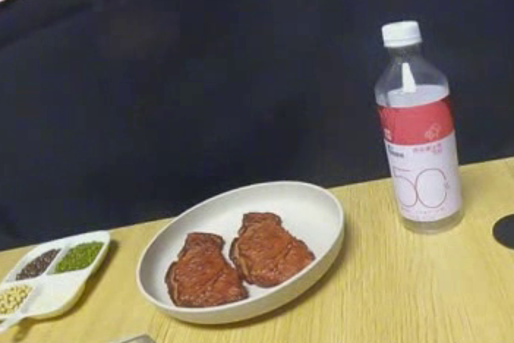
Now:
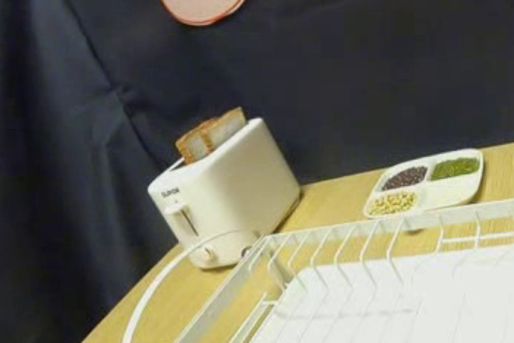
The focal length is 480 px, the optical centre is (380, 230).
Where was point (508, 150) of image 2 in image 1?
[144, 228]
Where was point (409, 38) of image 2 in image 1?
[61, 91]
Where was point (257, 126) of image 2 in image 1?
out of view
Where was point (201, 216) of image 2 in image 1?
out of view
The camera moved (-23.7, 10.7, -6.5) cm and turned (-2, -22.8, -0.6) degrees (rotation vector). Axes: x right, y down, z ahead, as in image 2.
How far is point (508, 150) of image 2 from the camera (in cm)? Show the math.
Same point in image 1: (144, 228)
Lens distortion: too large to triangulate
Depth ≈ 65.5 cm
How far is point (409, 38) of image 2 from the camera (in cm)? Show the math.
Same point in image 1: (61, 91)
Lens distortion: too large to triangulate
Depth ≈ 69.0 cm
